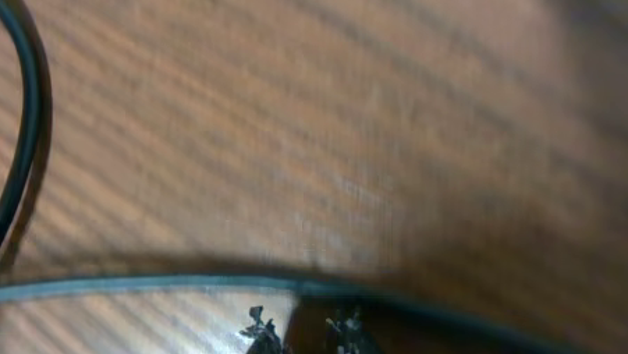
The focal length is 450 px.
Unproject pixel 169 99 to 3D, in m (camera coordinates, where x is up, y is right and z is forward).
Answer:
(0.019, -0.036, 0.111)

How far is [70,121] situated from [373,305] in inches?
3.52

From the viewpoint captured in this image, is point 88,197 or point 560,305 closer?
point 560,305

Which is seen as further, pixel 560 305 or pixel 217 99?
pixel 217 99

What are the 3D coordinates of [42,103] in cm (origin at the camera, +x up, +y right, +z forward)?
(1.9, -7.2, 11.9)

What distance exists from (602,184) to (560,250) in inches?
0.60

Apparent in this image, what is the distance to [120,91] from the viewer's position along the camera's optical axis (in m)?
0.115

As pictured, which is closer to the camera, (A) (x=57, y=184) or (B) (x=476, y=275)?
(B) (x=476, y=275)

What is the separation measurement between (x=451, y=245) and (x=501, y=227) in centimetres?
1.1

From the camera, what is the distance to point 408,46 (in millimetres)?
102

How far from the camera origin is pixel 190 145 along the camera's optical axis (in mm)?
109

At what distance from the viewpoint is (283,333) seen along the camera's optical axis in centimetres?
9.8

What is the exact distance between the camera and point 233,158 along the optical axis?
106mm

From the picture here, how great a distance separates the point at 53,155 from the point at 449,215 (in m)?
0.099

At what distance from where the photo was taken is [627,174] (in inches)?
3.53

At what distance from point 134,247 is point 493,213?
8.2 cm

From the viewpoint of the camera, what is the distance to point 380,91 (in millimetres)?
102

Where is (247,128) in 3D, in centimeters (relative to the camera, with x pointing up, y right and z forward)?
(1.1, -1.6, 10.6)

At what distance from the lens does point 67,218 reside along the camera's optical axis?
112 mm

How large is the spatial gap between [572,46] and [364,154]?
48mm

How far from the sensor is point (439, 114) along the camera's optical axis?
0.099 metres
